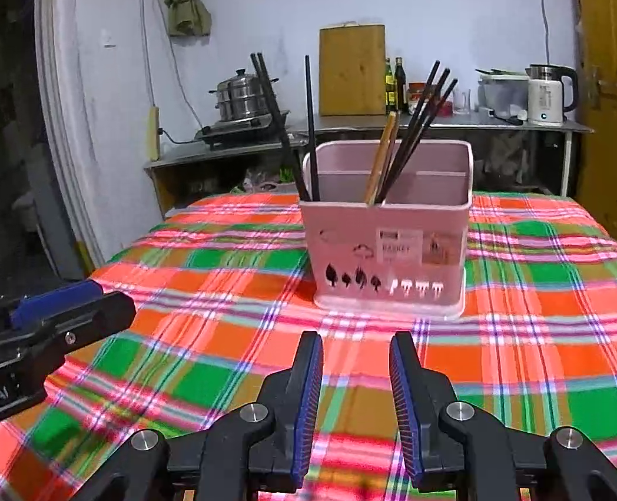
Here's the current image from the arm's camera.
depth reading for the pink holder (metres): 0.290
farther from camera (point column 132, row 32 vs point column 237, row 197): point column 132, row 32
